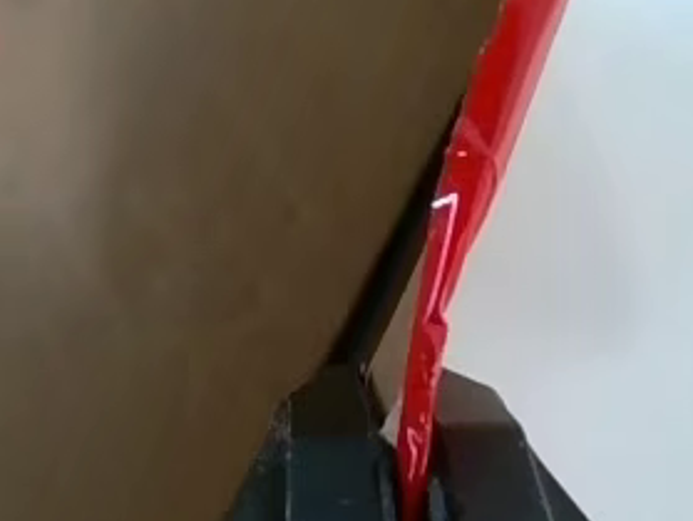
**Question:** What's the camera depth reading for the point at (85, 380) in cm?
**Answer:** 11.6 cm

**Question:** What's the distance from my viewpoint to the point at (88, 356) in cm?
**Answer:** 11.8 cm

**Question:** 30 cm: is the point at (324, 318) farther than that from the camera? Return a boolean.
**Answer:** false

**Question:** Is the separation between the point at (36, 172) and the camera under 29 cm? Return a boolean.
**Answer:** true

**Question:** Give me the range from the camera to the point at (199, 110). Give it in cm.
**Answer:** 12.8 cm

**Question:** quick q: the point at (413, 465) under 20 cm from the cam? Return a boolean.
**Answer:** true

**Question:** Distance between the point at (36, 172) and the point at (425, 487) please
Give it in cm.
**Answer:** 7.1 cm

